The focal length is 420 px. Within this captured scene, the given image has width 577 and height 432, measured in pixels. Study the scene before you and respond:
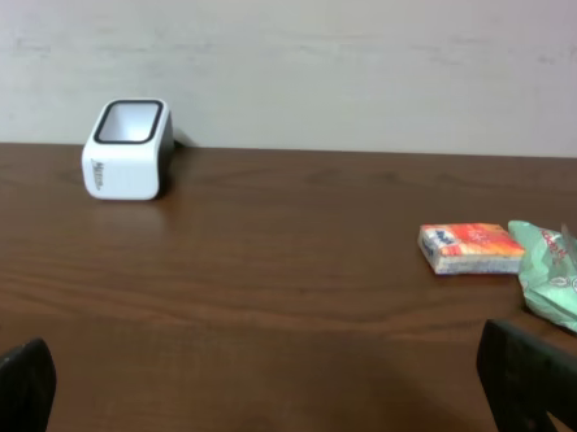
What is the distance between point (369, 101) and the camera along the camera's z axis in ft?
1.87

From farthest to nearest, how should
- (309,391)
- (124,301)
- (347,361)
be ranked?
(124,301) → (347,361) → (309,391)

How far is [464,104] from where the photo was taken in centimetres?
56.9

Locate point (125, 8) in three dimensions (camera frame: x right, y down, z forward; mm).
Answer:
(-208, -266, 519)

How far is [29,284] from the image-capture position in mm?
352

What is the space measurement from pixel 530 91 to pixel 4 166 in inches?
27.86

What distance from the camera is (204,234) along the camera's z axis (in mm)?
427

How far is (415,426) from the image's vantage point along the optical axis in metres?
0.26

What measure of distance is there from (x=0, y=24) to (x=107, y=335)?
1.597 ft

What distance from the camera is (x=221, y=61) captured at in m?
0.55

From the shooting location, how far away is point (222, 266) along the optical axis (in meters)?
0.38

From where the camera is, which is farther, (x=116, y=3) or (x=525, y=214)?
(x=116, y=3)

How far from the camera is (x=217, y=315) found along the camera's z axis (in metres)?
0.33

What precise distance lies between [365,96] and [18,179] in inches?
18.42

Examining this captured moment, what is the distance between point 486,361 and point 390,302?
0.26 metres

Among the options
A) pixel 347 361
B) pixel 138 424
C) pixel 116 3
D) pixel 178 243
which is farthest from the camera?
pixel 116 3

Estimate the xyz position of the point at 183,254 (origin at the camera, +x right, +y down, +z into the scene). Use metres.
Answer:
(-0.100, 0.037, 0.396)

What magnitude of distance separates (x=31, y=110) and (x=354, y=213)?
496 millimetres

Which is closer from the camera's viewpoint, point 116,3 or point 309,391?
point 309,391

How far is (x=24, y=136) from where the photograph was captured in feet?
2.03

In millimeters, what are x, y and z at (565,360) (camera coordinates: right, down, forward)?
(48, 25, 77)

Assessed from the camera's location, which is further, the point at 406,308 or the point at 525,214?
the point at 525,214

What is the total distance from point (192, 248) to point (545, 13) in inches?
19.09
